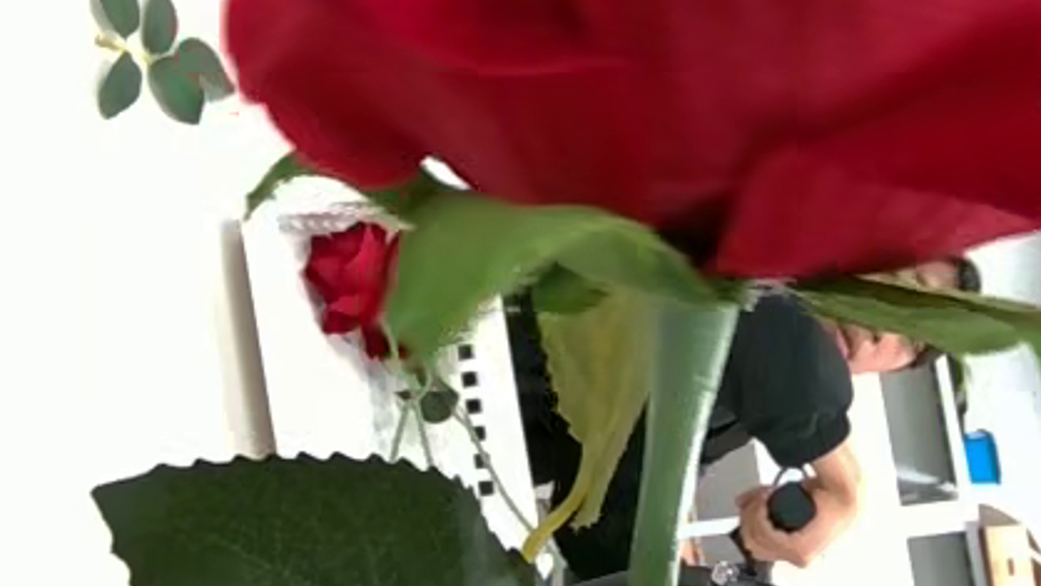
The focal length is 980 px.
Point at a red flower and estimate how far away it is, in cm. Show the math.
Position in the image: (349, 278)
Edges: (345, 333), (353, 226)
Span in pixels = √((353 - 345)² + (333 - 226)²) = 107 px
Actual span ≈ 8.3 cm
Depth = focal length · actual span / span in pixels = 980 · 8.3 / 107 = 76.0 cm
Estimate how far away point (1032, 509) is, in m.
4.678
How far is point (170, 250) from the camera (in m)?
0.599
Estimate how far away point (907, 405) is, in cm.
478.8
